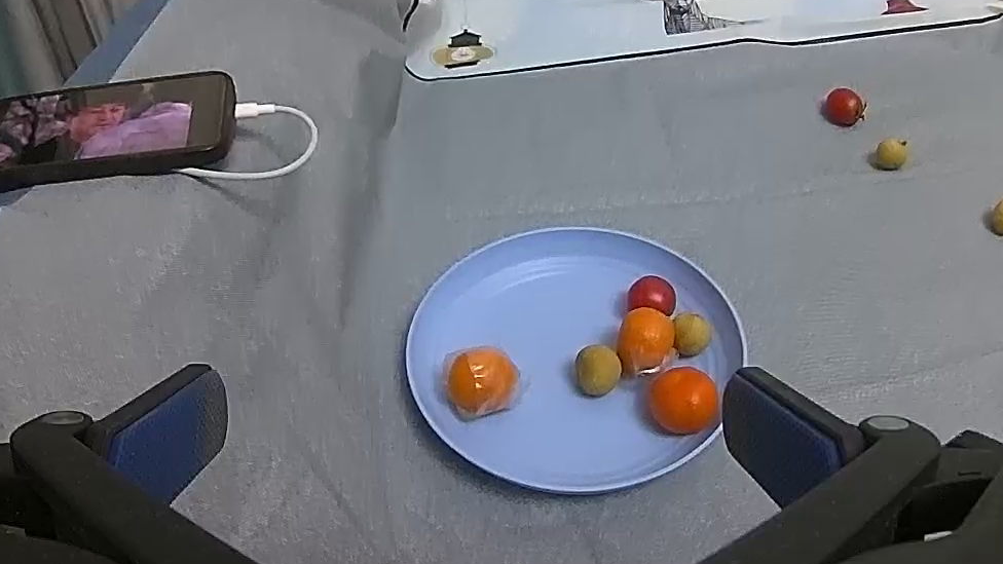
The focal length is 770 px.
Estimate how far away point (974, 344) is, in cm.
41.3
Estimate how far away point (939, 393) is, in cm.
39.1
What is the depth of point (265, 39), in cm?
48.8
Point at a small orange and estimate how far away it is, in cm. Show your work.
Position in the image: (646, 329)
Edge pixels: (645, 307), (645, 371)
Span in the image = 371 - 307 = 64 px
Actual span: about 3.6 cm
Distance = focal length * actual span / span in the image = 770 * 3.6 / 64 = 43.3 cm
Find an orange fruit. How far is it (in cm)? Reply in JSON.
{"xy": [681, 393], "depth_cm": 38.5}
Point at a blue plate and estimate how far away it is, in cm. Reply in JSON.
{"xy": [539, 297], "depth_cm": 47.7}
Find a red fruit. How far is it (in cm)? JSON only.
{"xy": [841, 107], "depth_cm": 59.4}
